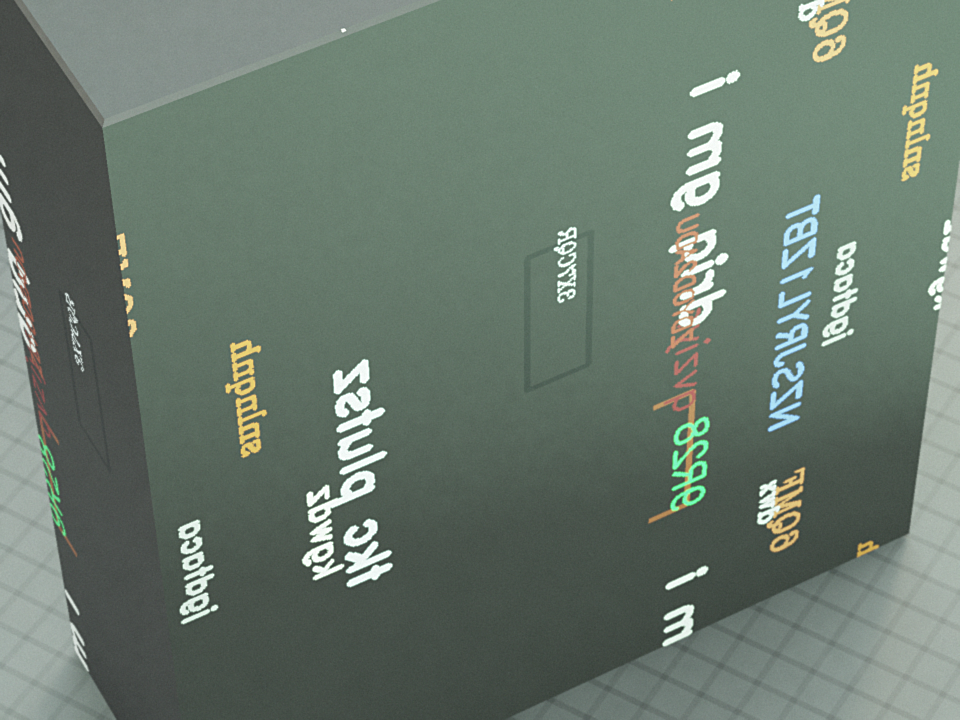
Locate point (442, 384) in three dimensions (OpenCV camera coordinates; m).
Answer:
(-0.007, 0.004, 0.585)

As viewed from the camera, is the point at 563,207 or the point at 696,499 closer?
the point at 563,207

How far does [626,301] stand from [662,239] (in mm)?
14

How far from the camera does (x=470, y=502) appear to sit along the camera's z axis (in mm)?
613

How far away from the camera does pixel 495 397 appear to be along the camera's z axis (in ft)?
1.95

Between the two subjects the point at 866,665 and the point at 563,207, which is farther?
the point at 866,665

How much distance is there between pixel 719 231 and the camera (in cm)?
59.6

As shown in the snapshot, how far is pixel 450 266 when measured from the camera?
56.4cm

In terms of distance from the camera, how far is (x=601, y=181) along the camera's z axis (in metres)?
0.57

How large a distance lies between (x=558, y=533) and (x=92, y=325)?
0.12 meters

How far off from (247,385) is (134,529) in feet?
0.15

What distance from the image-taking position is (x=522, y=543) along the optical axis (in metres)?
0.63

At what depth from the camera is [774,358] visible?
0.63 m

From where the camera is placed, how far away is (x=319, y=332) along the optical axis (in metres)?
0.56

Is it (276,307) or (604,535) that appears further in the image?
(604,535)

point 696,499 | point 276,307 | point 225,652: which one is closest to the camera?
point 276,307

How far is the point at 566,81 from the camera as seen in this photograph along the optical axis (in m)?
0.55

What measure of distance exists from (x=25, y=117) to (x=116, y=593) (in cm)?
11.6

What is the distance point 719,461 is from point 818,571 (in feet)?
0.19

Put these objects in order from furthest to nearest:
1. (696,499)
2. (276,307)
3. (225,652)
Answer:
(696,499)
(225,652)
(276,307)

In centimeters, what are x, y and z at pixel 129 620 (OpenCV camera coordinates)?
(-6.6, 4.9, 62.1)

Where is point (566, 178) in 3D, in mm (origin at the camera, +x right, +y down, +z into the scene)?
(15, -31, 564)
